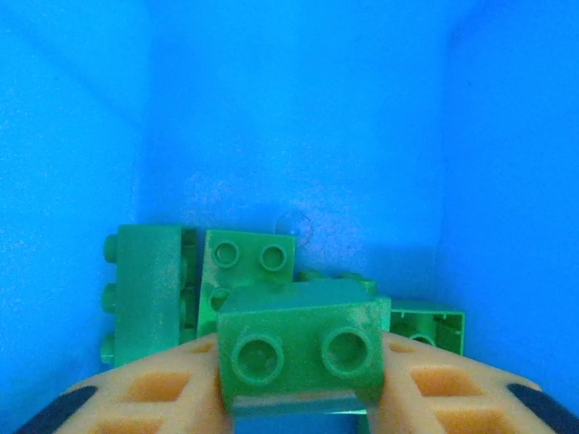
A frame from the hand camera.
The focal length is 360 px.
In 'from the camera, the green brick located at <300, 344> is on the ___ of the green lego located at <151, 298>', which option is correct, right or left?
right
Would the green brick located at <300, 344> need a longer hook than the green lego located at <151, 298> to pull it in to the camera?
no
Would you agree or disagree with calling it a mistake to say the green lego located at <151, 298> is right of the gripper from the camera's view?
agree
